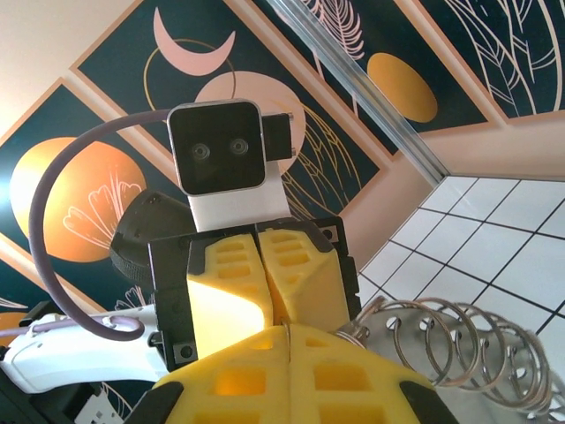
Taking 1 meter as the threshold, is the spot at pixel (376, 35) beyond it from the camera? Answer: no
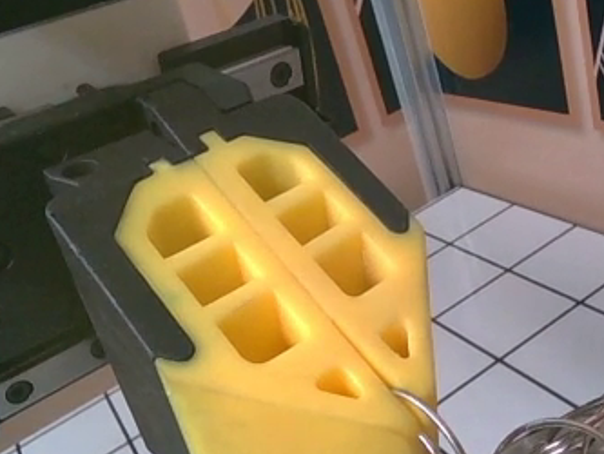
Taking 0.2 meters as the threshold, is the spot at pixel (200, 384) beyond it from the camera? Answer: no
